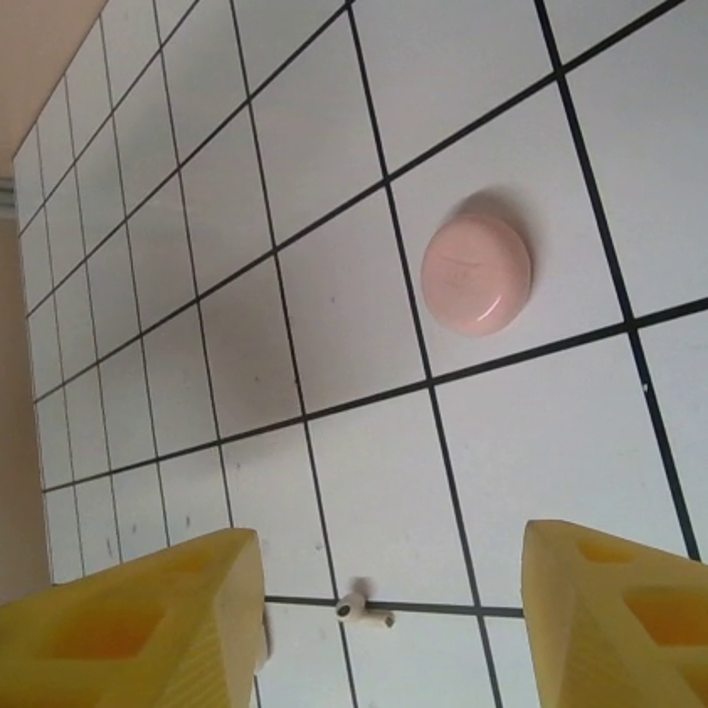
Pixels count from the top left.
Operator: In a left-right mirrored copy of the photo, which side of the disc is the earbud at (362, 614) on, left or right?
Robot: right
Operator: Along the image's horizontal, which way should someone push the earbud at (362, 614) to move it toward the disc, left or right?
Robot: right
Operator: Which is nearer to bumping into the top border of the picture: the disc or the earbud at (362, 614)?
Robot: the disc
